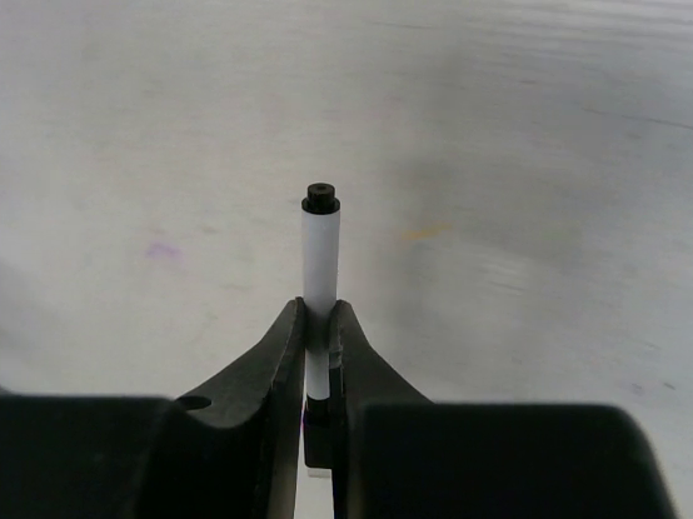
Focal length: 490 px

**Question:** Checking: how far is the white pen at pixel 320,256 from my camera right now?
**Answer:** about 13.0 centimetres

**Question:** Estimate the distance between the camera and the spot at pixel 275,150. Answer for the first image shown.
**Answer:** about 22.2 centimetres

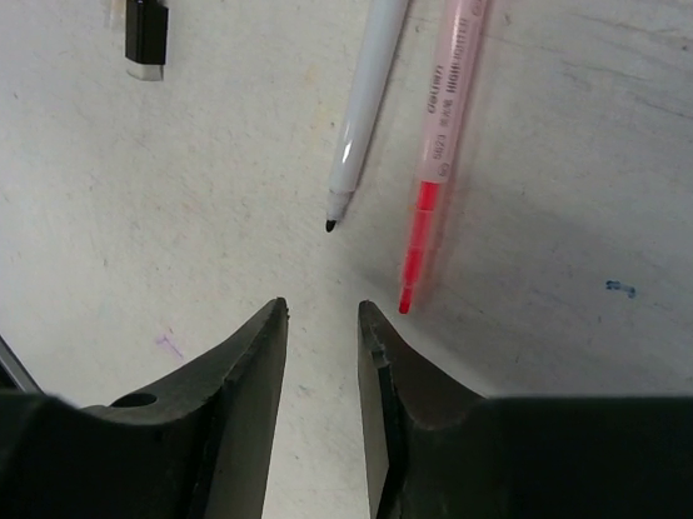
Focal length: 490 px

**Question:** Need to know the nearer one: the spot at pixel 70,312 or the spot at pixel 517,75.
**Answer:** the spot at pixel 517,75

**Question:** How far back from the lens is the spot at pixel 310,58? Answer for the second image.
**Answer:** about 15.9 centimetres

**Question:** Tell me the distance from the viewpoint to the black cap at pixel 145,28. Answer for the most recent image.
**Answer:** about 19.3 centimetres

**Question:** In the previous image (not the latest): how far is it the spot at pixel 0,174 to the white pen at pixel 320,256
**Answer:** about 29.7 centimetres

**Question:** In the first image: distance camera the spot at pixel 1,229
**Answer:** about 34.2 centimetres

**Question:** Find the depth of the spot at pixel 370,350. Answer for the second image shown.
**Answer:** about 10.7 centimetres

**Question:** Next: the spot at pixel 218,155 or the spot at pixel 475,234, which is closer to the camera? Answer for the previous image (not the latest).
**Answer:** the spot at pixel 475,234

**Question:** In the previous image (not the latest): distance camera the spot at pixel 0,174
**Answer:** about 31.9 centimetres

